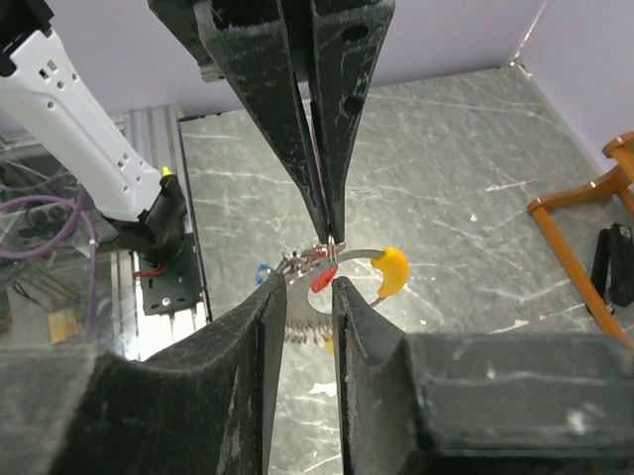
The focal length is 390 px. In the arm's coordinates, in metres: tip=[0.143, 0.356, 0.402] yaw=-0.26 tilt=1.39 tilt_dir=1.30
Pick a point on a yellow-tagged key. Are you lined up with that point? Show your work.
Yellow-tagged key: at (392, 262)
Spot straight below the gripper: (308, 398)
Offset right in the image: about 0.047 m
Offset up in the image: about 0.040 m
Image right, in the arm's axes = (cos(yaw), sin(yaw)) = (cos(-0.26), sin(-0.26)) = (0.966, -0.257)
Image up, in the arm's axes = (-sin(yaw), cos(yaw)) = (0.257, 0.966)
Move = offset right * image right + offset up * image up = 0.047 * (0.966, -0.257) + 0.040 * (0.257, 0.966) = (0.056, 0.027) m
Target = tip + move = (0.143, 0.356) + (0.056, 0.027) = (0.199, 0.383) m
Distance to move = sqrt(0.056^2 + 0.027^2) = 0.062 m
Lined up (within 0.02 m)? 0.062 >= 0.02, so no
